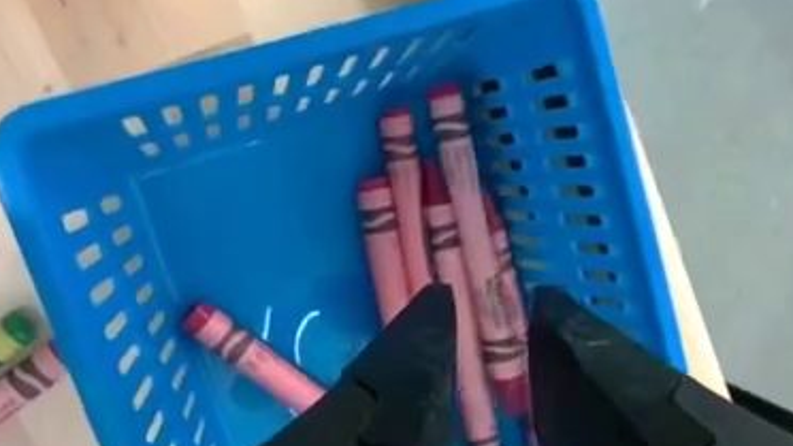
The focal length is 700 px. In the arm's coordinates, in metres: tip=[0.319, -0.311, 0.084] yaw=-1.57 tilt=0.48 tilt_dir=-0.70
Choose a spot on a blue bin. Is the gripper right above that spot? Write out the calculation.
Blue bin: at (188, 233)
Going straight down, the gripper lands at: (389, 278)
Gap right in the picture ≈ -0.049 m
Gap up in the picture ≈ 0.012 m
Picture right, in the arm's axes = (cos(yaw), sin(yaw)) = (cos(-1.57), sin(-1.57)) = (0.001, -1.000)
Picture up, in the arm's axes = (-sin(yaw), cos(yaw)) = (1.000, 0.001)
Move = gap right × picture right + gap up × picture up = -0.049 × (0.001, -1.000) + 0.012 × (1.000, 0.001) = (0.012, 0.049) m
New position = tip + move = (0.319, -0.311) + (0.012, 0.049) = (0.331, -0.262) m
Length of the move = √(0.012² + 0.049²) = 0.050 m
Lined up (within 0.02 m)? 0.050 ≥ 0.02, so no
